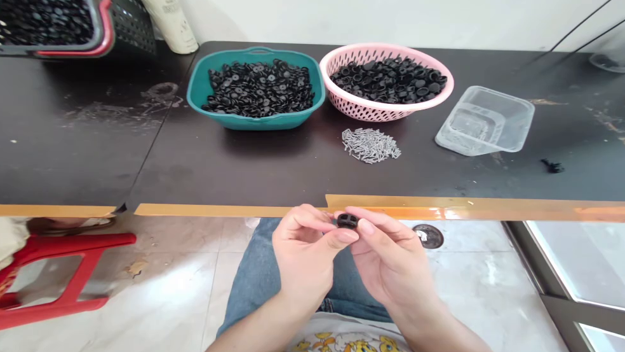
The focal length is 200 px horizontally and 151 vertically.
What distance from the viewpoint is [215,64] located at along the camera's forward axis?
0.346 metres

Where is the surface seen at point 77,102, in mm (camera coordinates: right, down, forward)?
(-475, -196, 357)

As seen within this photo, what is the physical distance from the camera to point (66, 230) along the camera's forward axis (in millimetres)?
754

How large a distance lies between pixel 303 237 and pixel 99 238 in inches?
48.93

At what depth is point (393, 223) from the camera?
198 mm

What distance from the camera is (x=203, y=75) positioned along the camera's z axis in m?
0.330

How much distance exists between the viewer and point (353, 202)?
0.321 m

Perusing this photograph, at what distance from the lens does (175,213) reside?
0.277 meters

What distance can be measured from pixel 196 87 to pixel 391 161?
0.369 metres

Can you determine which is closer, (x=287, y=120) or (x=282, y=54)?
(x=287, y=120)

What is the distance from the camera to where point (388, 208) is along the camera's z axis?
0.323 metres

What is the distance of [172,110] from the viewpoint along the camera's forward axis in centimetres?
37.1

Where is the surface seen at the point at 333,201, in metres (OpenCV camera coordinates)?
(0.030, 0.052, 0.317)

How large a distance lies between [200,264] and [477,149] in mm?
1138

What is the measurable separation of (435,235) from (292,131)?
3.747 feet

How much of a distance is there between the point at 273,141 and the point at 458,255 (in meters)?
1.294

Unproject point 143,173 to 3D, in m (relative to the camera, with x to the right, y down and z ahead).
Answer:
(-0.277, -0.005, 0.303)

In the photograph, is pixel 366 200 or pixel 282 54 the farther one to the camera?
pixel 282 54

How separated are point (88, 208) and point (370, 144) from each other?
1.534 feet

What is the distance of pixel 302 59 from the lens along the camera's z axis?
0.360 meters

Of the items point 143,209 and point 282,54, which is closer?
point 143,209
